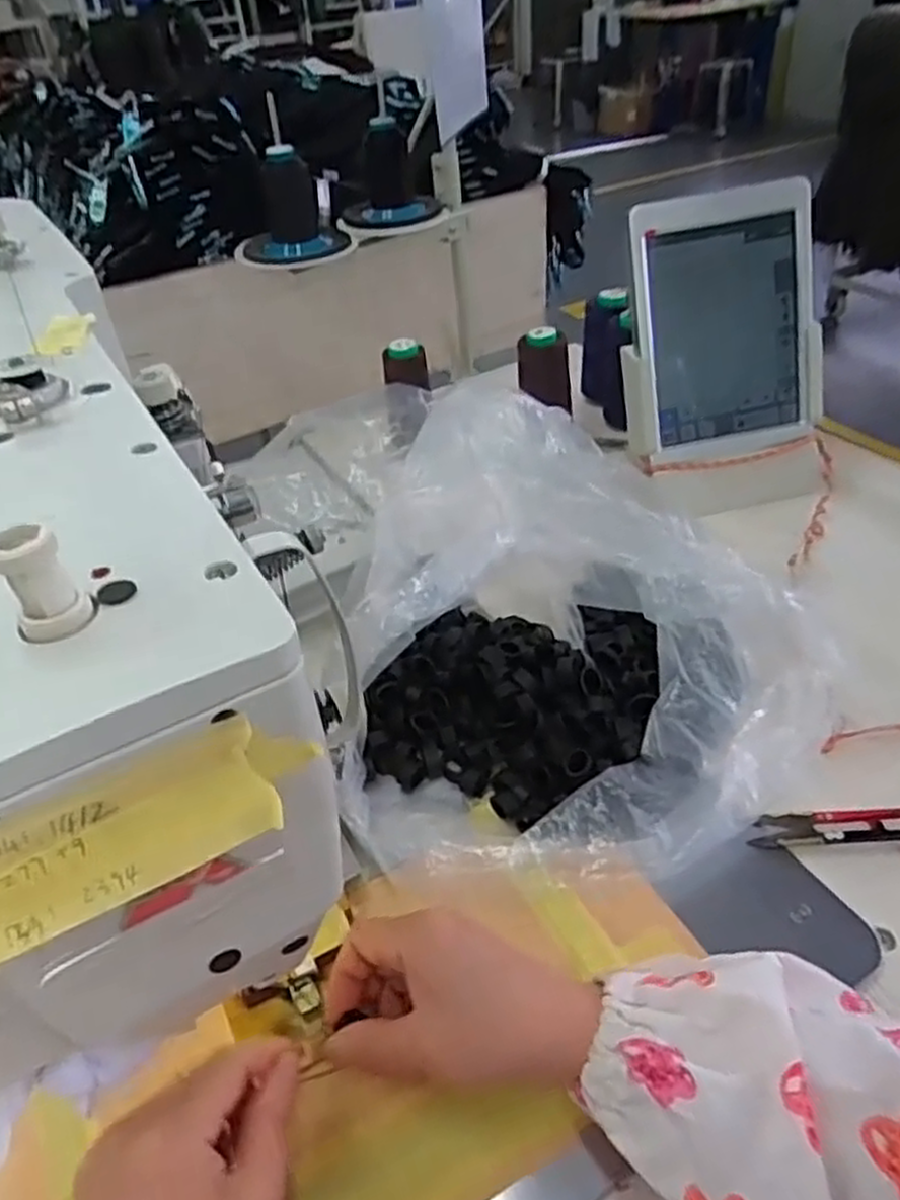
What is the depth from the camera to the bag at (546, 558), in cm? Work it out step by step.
Edges: (248, 468), (828, 735)
Actual size parallel to the image plane ≈ 38.7 cm
Size in the image = √((828 - 248)² + (735 - 468)²) = 639 px
Focal length ≈ 780 px
Distance = focal length × actual size / size in the image = 780 × 38.7 / 639 = 47.2 cm
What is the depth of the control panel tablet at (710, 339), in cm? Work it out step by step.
Edges: (724, 190), (724, 460)
Actual size parallel to the image plane ≈ 22.0 cm
Size in the image = 460 - 190 = 270 px
Distance = focal length × actual size / size in the image = 780 × 22.0 / 270 = 63.6 cm
